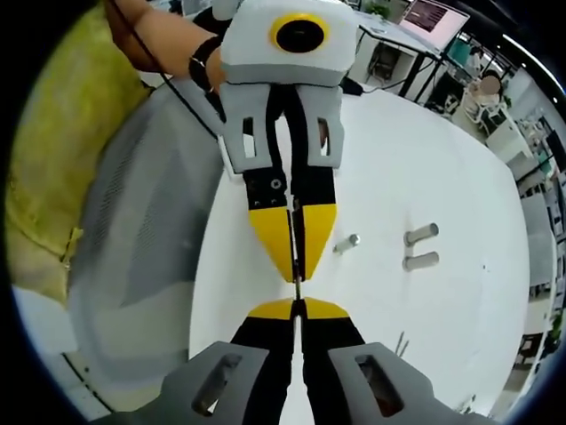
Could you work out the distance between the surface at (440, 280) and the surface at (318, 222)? ~30.3 centimetres.
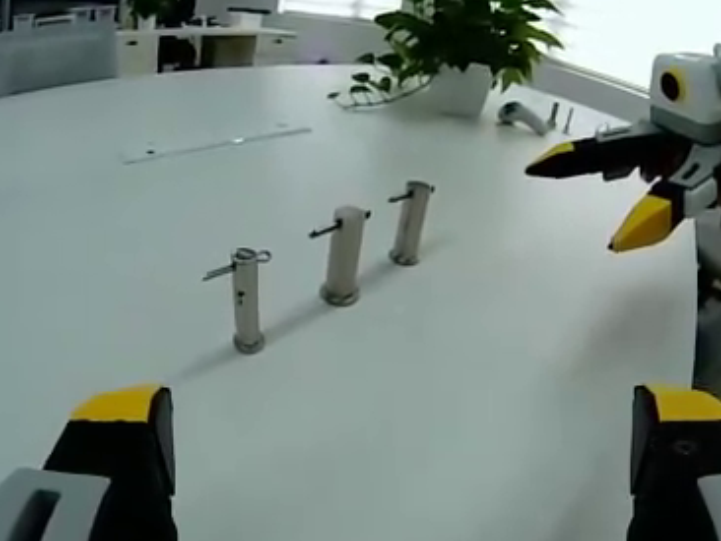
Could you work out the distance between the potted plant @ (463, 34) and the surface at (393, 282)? ~64.9 centimetres.
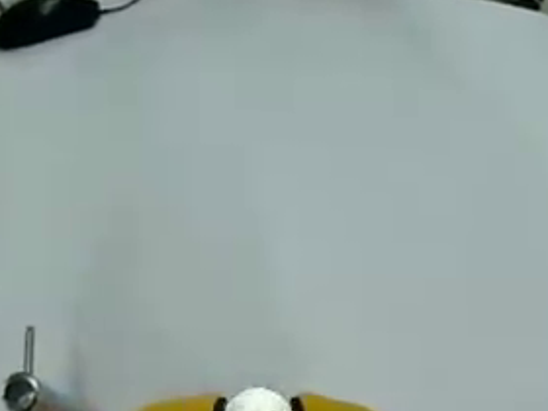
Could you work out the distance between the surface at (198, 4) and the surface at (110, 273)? ~29.9 centimetres.
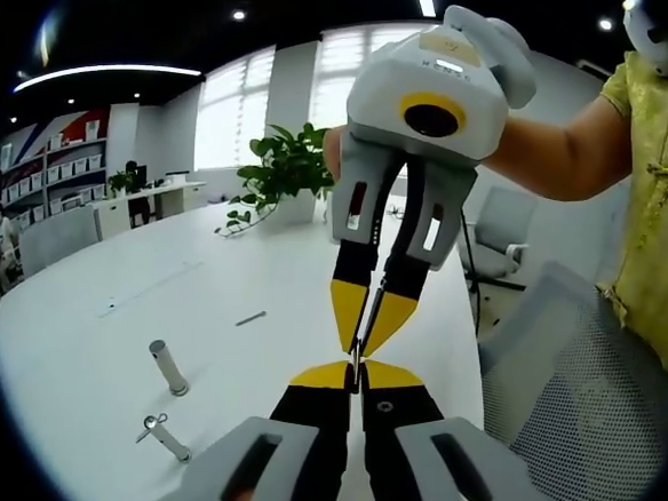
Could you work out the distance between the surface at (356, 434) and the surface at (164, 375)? ~19.9 centimetres.
